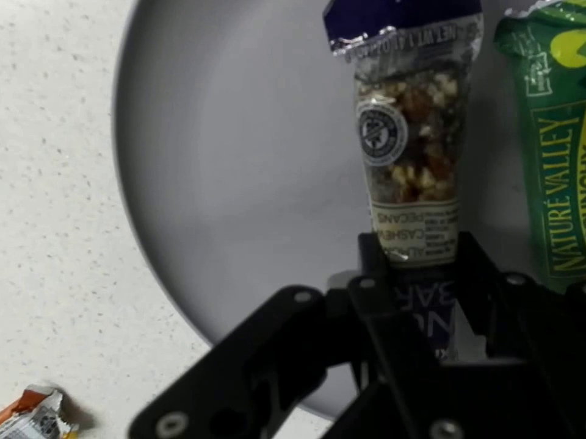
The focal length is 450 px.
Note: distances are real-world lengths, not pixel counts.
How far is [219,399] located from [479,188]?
138mm

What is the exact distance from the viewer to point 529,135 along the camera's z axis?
0.490 ft

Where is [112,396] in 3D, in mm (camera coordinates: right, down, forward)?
(-117, 115, 304)

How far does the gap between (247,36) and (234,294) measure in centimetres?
12.2

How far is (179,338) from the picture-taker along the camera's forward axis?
0.266m

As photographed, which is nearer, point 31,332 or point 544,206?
point 544,206

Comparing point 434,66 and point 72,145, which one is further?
point 72,145

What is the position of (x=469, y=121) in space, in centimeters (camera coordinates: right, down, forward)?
(6.9, -3.9, 17.0)

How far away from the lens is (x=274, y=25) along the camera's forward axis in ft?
0.583

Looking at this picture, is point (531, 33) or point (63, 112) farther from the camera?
point (63, 112)

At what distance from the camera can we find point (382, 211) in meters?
0.148

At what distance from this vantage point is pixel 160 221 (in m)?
0.222

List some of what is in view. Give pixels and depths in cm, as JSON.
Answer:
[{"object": "grey plate", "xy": [234, 153], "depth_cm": 20.4}]

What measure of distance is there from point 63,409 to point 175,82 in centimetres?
25.3

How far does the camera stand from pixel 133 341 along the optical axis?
0.912 feet

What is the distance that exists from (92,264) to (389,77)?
202 mm

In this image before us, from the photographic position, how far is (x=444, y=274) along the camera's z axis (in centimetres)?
14.7

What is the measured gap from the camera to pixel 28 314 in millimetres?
294
